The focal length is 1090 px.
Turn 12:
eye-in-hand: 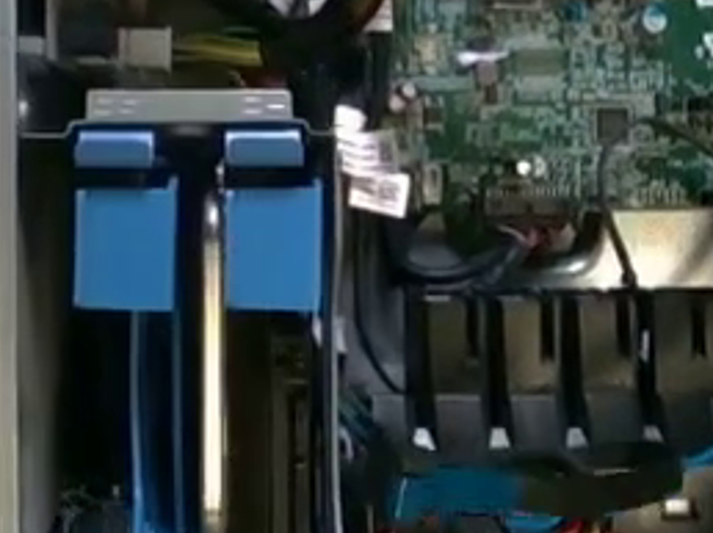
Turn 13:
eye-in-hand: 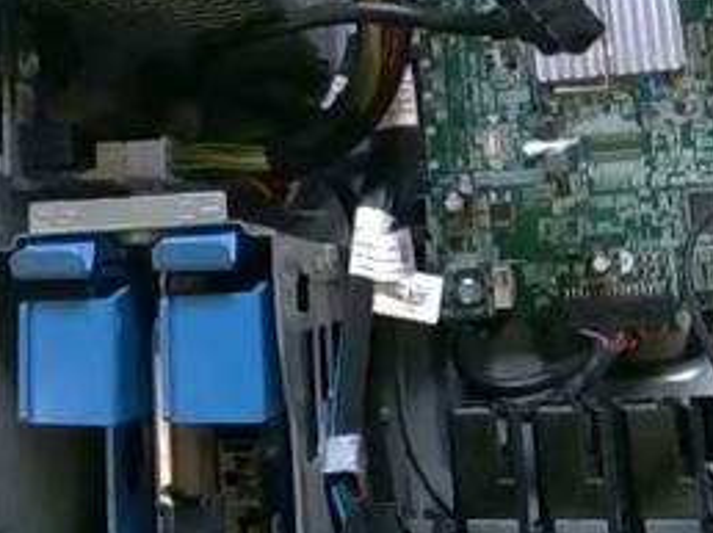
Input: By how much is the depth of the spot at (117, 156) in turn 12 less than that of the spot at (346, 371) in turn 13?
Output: 0.064 m
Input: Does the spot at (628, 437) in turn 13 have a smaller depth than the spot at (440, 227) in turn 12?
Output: yes
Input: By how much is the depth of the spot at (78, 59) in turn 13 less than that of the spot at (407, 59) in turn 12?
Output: 0.106 m
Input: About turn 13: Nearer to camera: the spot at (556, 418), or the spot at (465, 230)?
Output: the spot at (556, 418)
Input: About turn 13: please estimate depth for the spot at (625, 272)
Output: approx. 0.353 m
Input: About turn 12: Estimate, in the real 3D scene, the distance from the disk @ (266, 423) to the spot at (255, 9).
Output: approx. 0.165 m
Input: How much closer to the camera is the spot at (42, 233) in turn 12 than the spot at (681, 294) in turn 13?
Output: 0.104 m
